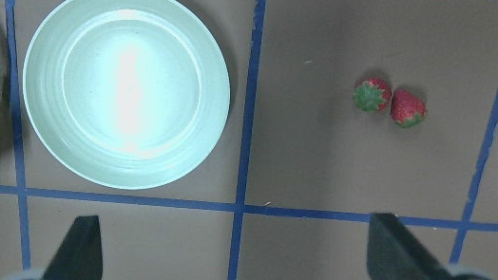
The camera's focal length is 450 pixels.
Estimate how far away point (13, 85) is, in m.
0.448
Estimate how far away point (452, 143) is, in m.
0.443
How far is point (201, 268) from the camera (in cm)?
50.3
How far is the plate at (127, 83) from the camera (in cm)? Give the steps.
Physical span ≈ 19.4 cm
Edge pixels: (23, 86), (228, 86)
Span in the image = 228 - 23 = 205 px
Depth = focal length × physical span / span in the image = 450 × 19.4 / 205 = 42.6 cm
